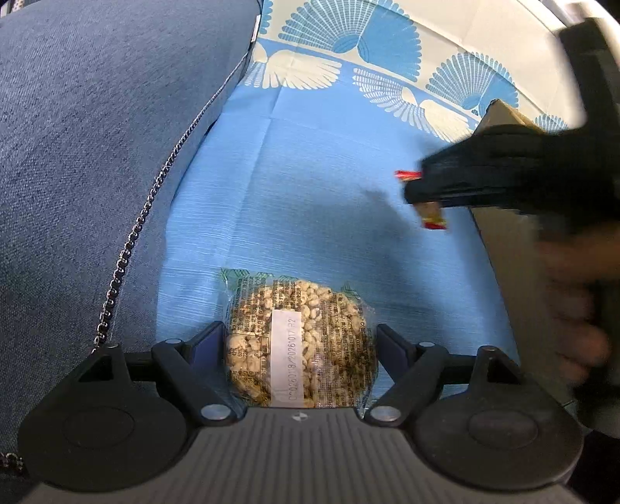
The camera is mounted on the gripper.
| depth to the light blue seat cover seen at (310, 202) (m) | 0.243 |
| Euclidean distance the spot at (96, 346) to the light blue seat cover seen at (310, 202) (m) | 0.194 |
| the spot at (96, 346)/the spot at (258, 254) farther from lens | spot at (258, 254) |
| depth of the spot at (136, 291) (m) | 0.138 |
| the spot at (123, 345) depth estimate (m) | 0.117 |
